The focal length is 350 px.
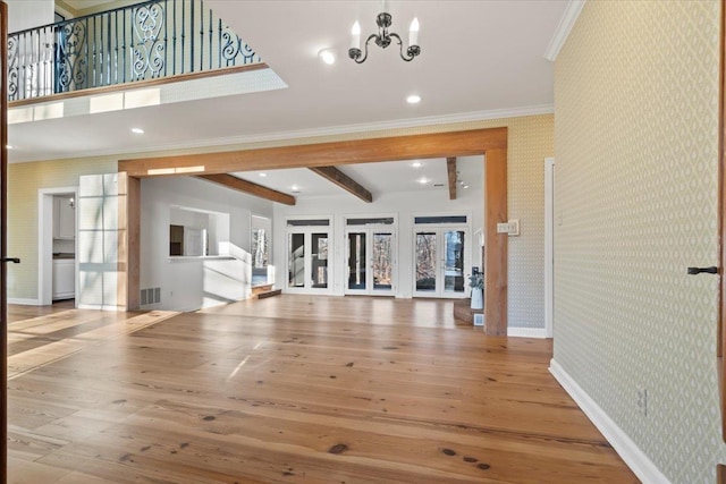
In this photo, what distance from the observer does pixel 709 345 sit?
44.6 inches

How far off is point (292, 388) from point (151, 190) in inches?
204

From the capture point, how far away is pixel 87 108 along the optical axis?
4121 millimetres

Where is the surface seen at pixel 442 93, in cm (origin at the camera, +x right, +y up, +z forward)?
(82, 153, 362)

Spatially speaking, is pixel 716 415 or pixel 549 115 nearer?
pixel 716 415

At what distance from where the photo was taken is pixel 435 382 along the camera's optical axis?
262cm

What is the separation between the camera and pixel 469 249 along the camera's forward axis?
29.2ft

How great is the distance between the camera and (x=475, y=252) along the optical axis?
880 cm

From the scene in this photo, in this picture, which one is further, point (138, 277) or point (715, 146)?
point (138, 277)

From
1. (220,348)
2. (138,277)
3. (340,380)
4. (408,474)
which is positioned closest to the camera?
(408,474)

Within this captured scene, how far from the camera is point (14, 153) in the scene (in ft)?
19.1

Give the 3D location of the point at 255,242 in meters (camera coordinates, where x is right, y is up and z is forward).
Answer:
(-3.12, 0.00, 10.26)

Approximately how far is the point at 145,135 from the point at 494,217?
476 centimetres

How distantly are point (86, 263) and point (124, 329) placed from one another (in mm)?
2091

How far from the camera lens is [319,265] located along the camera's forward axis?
10070mm

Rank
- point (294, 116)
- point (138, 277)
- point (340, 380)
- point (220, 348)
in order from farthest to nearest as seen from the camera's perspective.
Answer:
point (138, 277) > point (294, 116) > point (220, 348) > point (340, 380)

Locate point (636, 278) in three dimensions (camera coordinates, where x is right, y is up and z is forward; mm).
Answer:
(1233, -163, 1584)

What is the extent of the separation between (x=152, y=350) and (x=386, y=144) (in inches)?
136

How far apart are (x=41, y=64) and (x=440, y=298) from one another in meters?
8.91

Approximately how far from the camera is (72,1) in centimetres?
643

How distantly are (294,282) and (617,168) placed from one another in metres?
9.27

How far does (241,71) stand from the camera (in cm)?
354

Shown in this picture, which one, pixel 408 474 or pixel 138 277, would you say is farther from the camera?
pixel 138 277
